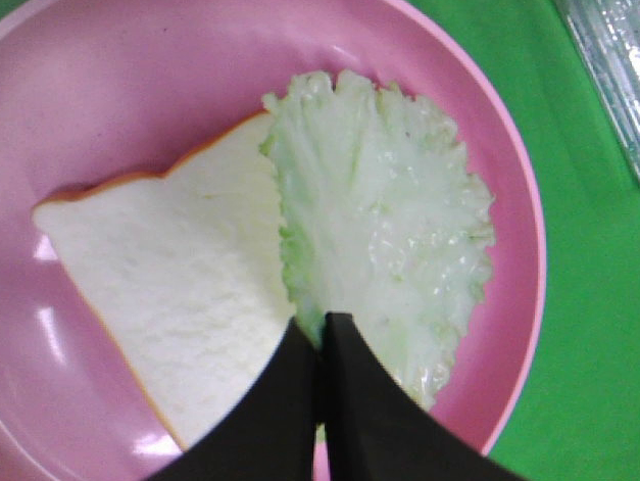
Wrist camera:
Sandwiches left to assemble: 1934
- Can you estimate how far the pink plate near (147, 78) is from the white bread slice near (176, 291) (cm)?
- 7.0cm
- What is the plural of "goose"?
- The plural of "goose" is "geese".
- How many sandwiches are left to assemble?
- There are 1934 sandwiches left to assemble.
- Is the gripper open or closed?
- The gripper's fingertips are closed together.
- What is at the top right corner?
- A clear, shiny object
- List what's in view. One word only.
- Food
